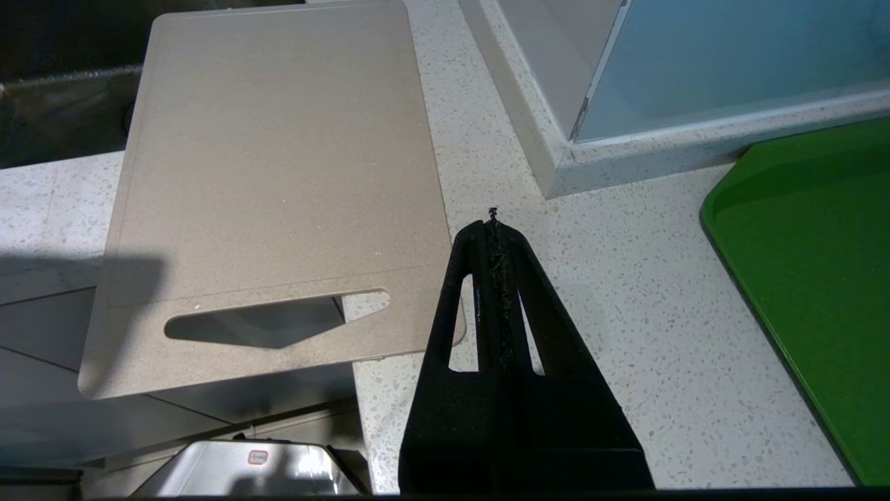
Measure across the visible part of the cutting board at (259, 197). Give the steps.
Real size ~ 25.0 cm
Edges: (114, 207), (439, 185)
Size in pixels = sqrt((439 - 114)**2 + (207 - 185)**2) = 326 px
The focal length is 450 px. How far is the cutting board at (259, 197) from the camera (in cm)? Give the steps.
Distance = focal length * real size / size in pixels = 450 * 25.0 / 326 = 34.5 cm
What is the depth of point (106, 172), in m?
0.361
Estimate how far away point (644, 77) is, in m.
0.284
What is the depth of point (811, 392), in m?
0.278
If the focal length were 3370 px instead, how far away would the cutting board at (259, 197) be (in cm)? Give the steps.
Distance = focal length * real size / size in pixels = 3370 * 25.0 / 326 = 258.4 cm
